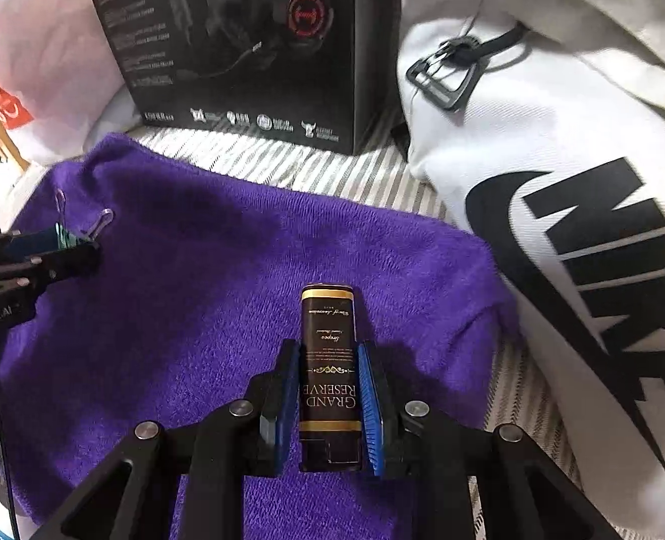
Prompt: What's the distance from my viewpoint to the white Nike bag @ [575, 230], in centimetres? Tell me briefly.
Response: 7.7cm.

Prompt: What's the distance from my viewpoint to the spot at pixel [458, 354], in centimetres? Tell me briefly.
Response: Roughly 10.7cm from the viewpoint.

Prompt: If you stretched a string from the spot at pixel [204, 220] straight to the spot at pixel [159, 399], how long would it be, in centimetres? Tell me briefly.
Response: 9.6cm or so.

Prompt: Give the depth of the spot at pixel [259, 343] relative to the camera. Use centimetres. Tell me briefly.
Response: It's 13.7cm away.

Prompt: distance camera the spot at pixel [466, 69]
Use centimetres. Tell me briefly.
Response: Approximately 10.4cm.

